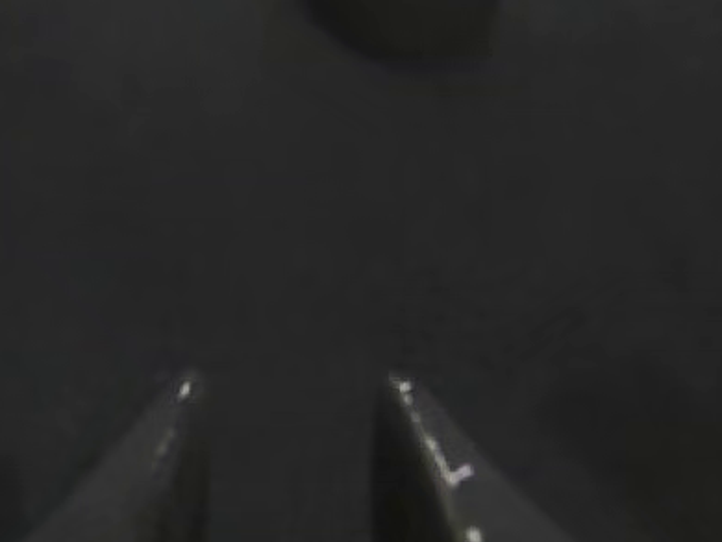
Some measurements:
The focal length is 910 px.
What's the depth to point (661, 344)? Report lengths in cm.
~35.6 centimeters
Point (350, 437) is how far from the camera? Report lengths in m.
~0.316 meters
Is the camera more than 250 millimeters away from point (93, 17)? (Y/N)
Y
